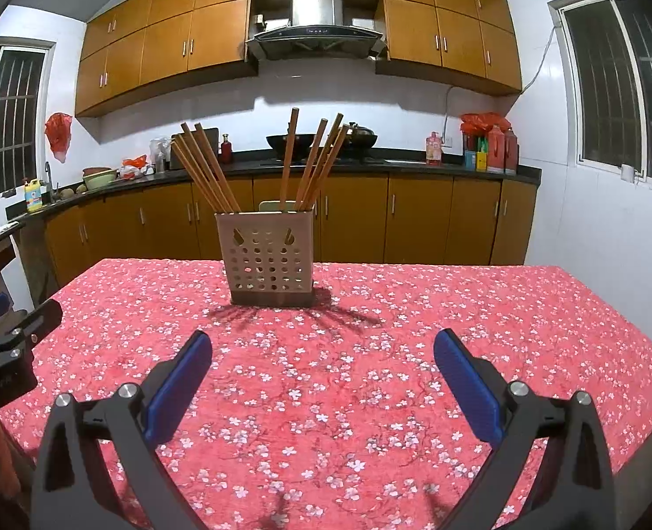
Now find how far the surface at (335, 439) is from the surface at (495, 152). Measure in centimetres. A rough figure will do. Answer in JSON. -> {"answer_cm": 203}
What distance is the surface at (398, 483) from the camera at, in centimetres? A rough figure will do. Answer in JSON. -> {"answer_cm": 15}
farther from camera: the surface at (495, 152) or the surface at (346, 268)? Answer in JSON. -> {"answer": "surface at (495, 152)"}
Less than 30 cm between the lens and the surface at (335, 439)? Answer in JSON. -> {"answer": true}
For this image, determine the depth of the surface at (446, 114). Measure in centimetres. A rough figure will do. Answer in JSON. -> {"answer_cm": 176}
